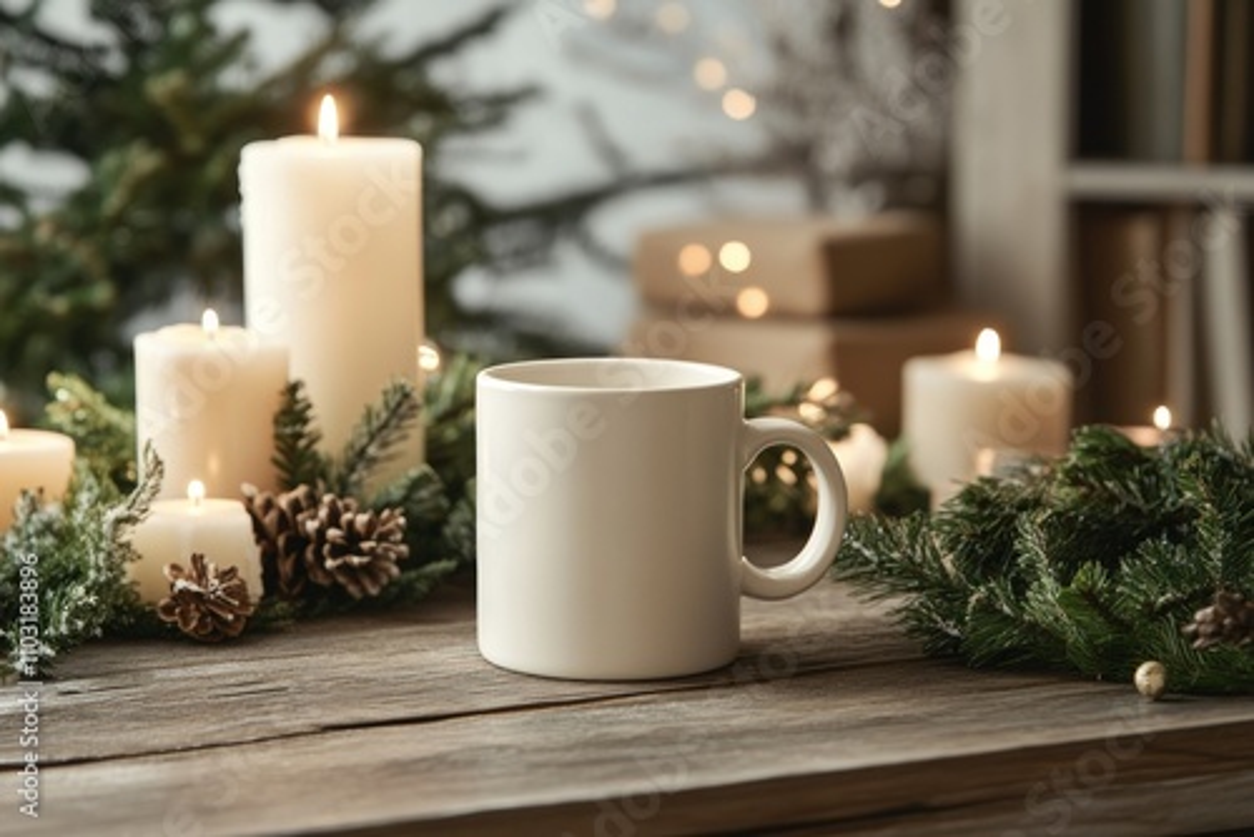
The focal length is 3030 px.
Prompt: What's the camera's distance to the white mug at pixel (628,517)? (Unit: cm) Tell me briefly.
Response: About 96.3 cm.

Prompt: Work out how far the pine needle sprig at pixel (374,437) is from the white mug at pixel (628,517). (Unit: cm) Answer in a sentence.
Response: I'd say 16.1 cm.

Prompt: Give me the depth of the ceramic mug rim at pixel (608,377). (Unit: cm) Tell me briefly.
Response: Around 102.8 cm.

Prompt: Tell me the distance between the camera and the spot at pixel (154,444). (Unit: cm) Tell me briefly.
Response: Roughly 108.6 cm.

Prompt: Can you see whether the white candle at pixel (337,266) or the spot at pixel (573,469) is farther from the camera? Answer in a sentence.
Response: The white candle at pixel (337,266) sits farther back.

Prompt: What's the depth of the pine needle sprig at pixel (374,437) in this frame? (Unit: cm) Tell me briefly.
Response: 109.3 cm.

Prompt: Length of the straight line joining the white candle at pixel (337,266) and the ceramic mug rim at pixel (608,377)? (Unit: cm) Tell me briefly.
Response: Straight line: 13.3 cm.

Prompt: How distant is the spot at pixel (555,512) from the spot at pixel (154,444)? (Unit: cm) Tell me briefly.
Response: About 19.1 cm apart.

